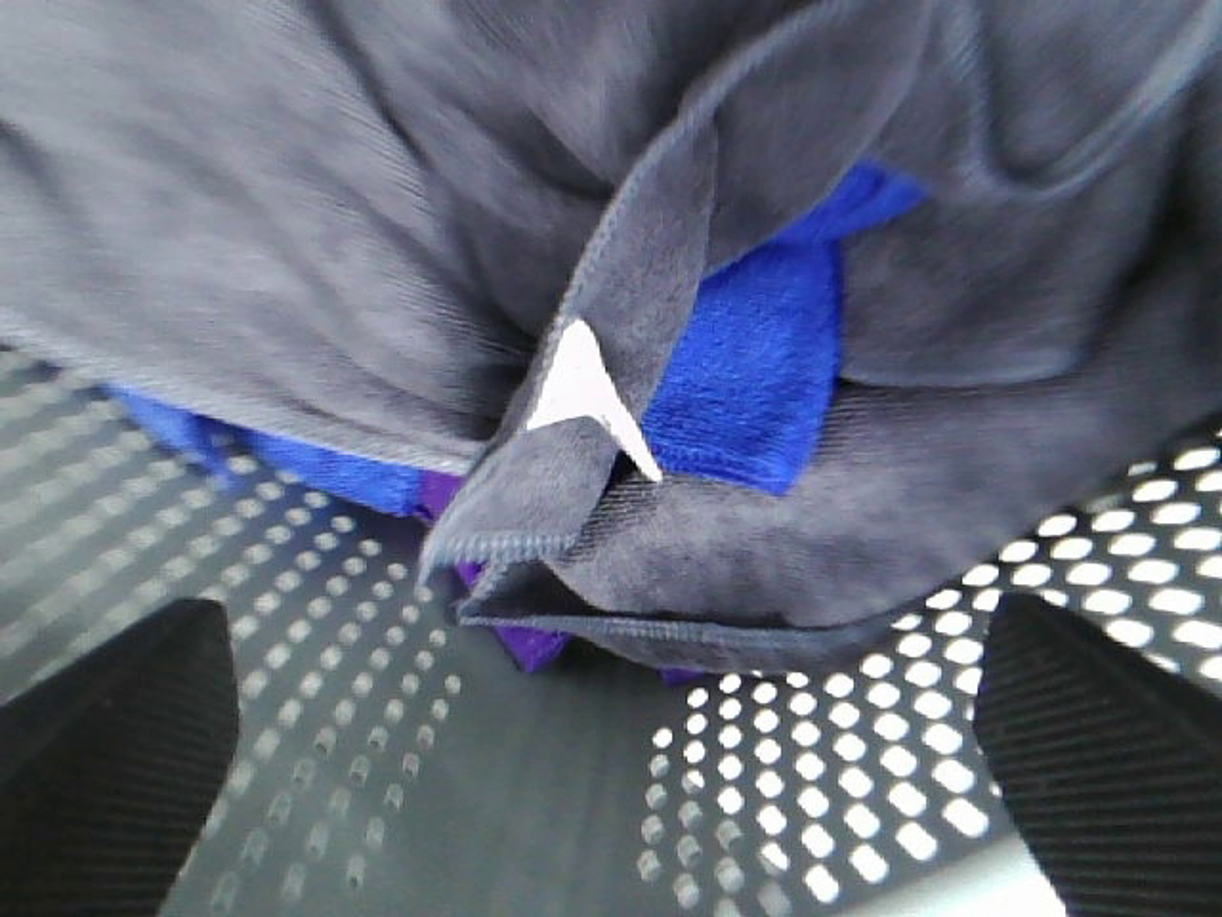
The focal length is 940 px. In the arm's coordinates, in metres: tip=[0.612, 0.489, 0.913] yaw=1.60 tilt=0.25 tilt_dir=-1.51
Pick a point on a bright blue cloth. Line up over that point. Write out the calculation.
Bright blue cloth: at (755, 365)
Going straight down, the gripper lands at: (715, 397)
Offset right in the picture ≈ 0.008 m
Offset up in the picture ≈ 0.008 m
Picture right, in the arm's axes = (cos(yaw), sin(yaw)) = (cos(1.60), sin(1.60)) = (-0.029, 1.000)
Picture up, in the arm's axes = (-sin(yaw), cos(yaw)) = (-1.000, -0.029)
Move = offset right × picture right + offset up × picture up = 0.008 × (-0.029, 1.000) + 0.008 × (-1.000, -0.029) = (-0.008, 0.008) m
New position = tip + move = (0.612, 0.489) + (-0.008, 0.008) = (0.604, 0.497) m
Length of the move = √((-0.008)² + 0.008²) = 0.011 m
Lined up before moving (within 0.02 m)? 0.011 < 0.02, so yes
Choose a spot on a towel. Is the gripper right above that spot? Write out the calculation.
Towel: at (346, 230)
Going straight down, the gripper lands at: (715, 397)
Offset right in the picture ≈ -0.088 m
Offset up in the picture ≈ 0.033 m
Picture right, in the arm's axes = (cos(yaw), sin(yaw)) = (cos(1.60), sin(1.60)) = (-0.029, 1.000)
Picture up, in the arm's axes = (-sin(yaw), cos(yaw)) = (-1.000, -0.029)
Move = offset right × picture right + offset up × picture up = -0.088 × (-0.029, 1.000) + 0.033 × (-1.000, -0.029) = (-0.030, -0.089) m
New position = tip + move = (0.612, 0.489) + (-0.030, -0.089) = (0.582, 0.400) m
Length of the move = √((-0.030)² + (-0.089)²) = 0.094 m
Lined up (within 0.02 m)? 0.094 ≥ 0.02, so no
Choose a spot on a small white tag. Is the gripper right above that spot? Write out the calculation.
Small white tag: at (583, 383)
Going straight down, the gripper lands at: (715, 397)
Offset right in the picture ≈ -0.022 m
Offset up in the picture ≈ 0.013 m
Picture right, in the arm's axes = (cos(yaw), sin(yaw)) = (cos(1.60), sin(1.60)) = (-0.029, 1.000)
Picture up, in the arm's axes = (-sin(yaw), cos(yaw)) = (-1.000, -0.029)
Move = offset right × picture right + offset up × picture up = -0.022 × (-0.029, 1.000) + 0.013 × (-1.000, -0.029) = (-0.012, -0.022) m
New position = tip + move = (0.612, 0.489) + (-0.012, -0.022) = (0.600, 0.467) m
Length of the move = √((-0.012)² + (-0.022)²) = 0.025 m
Lined up (within 0.02 m)? 0.025 ≥ 0.02, so no
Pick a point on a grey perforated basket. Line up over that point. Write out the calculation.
Grey perforated basket: at (802, 767)
Going straight down, the gripper lands at: (715, 397)
Offset right in the picture ≈ 0.028 m
Offset up in the picture ≈ -0.078 m
Picture right, in the arm's axes = (cos(yaw), sin(yaw)) = (cos(1.60), sin(1.60)) = (-0.029, 1.000)
Picture up, in the arm's axes = (-sin(yaw), cos(yaw)) = (-1.000, -0.029)
Move = offset right × picture right + offset up × picture up = 0.028 × (-0.029, 1.000) + (-0.078) × (-1.000, -0.029) = (0.077, 0.030) m
New position = tip + move = (0.612, 0.489) + (0.077, 0.030) = (0.689, 0.519) m
Length of the move = √(0.077² + 0.030²) = 0.083 m
Lined up before moving (within 0.02 m)? 0.083 ≥ 0.02, so no
